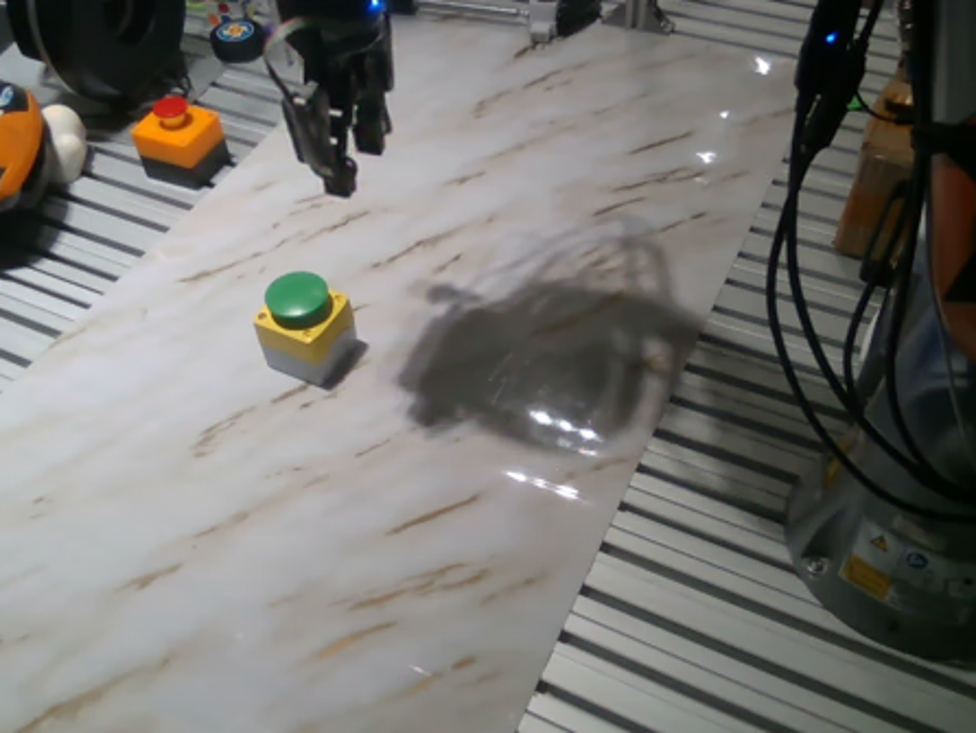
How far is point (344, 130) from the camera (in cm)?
77.4
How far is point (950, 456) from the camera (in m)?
0.67
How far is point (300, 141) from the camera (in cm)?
75.6
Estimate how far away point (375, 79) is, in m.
0.80
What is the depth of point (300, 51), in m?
0.73
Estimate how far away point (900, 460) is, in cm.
69.3
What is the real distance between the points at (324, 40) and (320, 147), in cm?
7.7
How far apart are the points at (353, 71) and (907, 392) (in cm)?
47.0
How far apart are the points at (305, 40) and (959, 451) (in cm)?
53.5
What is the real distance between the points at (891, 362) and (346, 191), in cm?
43.5
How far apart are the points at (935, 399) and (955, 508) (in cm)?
7.6
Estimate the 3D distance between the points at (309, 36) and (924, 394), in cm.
49.8
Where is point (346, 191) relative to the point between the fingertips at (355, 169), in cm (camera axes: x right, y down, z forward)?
-0.3, 2.4, -3.2
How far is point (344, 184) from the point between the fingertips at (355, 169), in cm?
4.3
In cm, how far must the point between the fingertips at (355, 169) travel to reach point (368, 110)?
5.0
